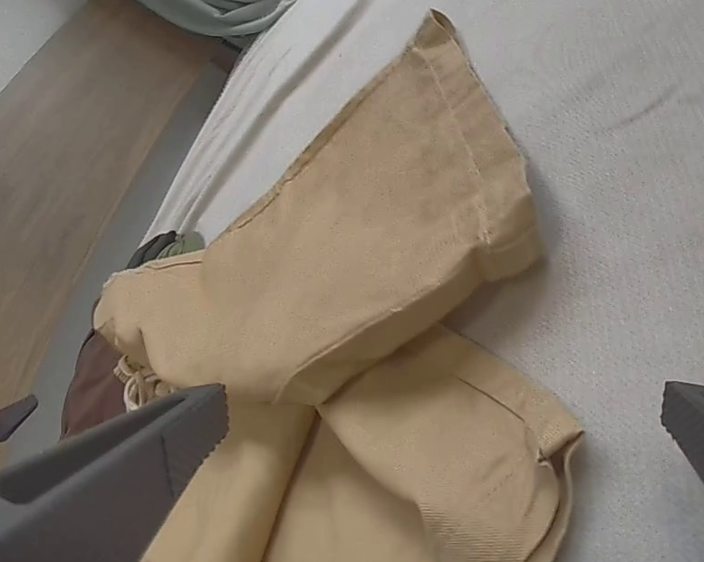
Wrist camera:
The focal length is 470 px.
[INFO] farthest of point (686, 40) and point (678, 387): point (686, 40)
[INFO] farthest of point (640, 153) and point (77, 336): point (77, 336)
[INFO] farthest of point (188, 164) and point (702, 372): point (188, 164)
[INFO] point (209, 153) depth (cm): 89.2
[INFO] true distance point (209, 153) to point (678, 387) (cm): 91.9
